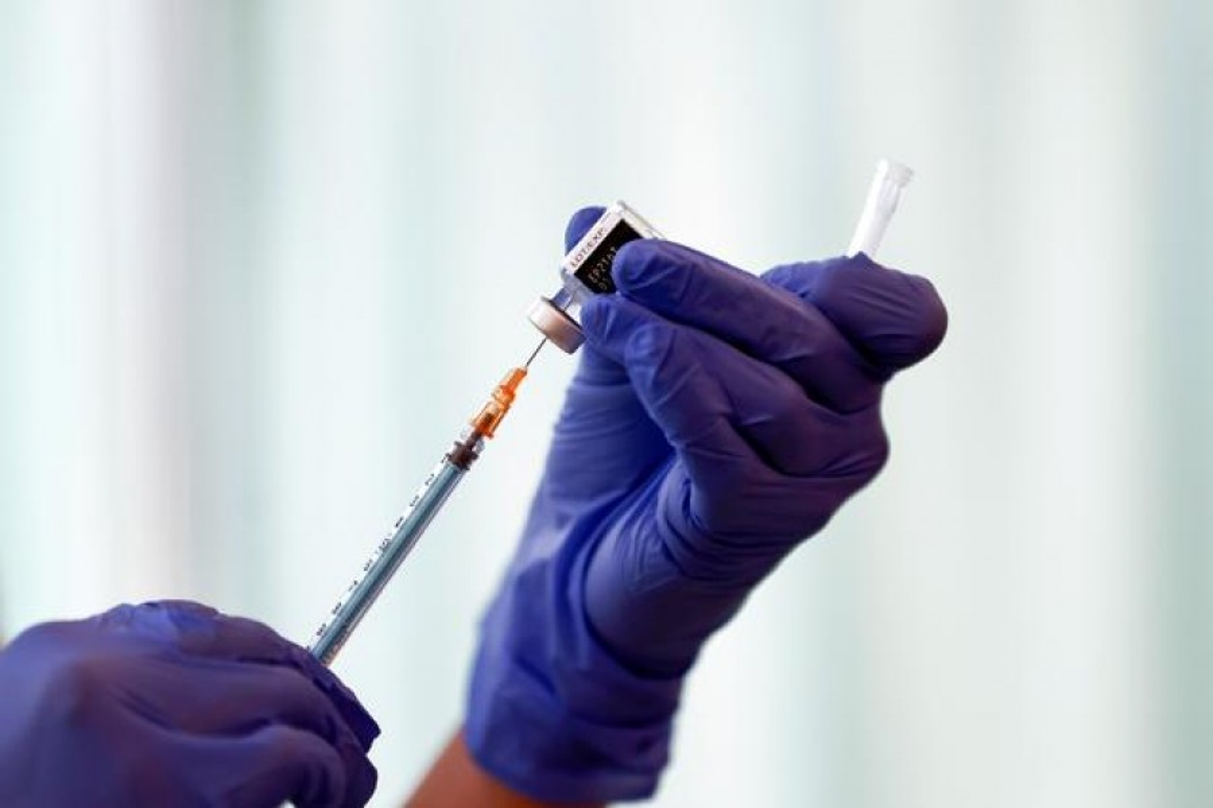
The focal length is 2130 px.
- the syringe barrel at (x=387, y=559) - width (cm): 0.6
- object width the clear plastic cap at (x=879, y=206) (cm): 0.6
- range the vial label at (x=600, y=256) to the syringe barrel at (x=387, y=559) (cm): 8.5
